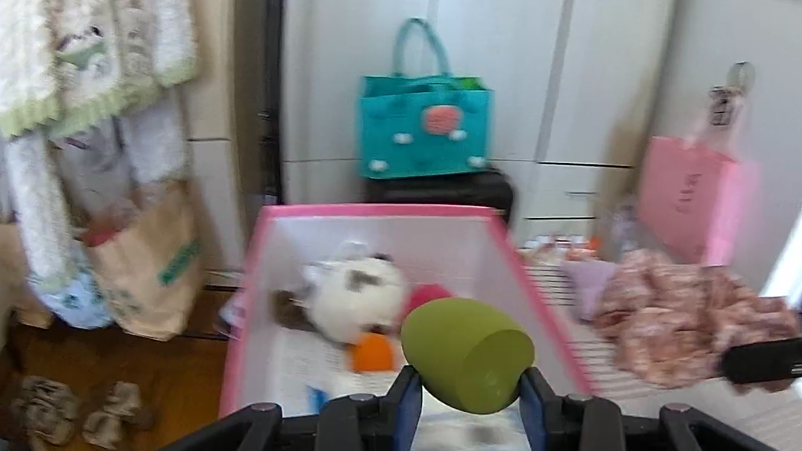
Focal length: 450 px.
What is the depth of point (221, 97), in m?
1.03
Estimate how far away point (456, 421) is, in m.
0.30
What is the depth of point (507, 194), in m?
1.08
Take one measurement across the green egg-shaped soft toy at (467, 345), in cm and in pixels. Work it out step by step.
Real size ≈ 3.5 cm
Edges: (440, 400), (487, 305)
Size in the image = √((487 − 440)² + (400 − 305)²) = 106 px
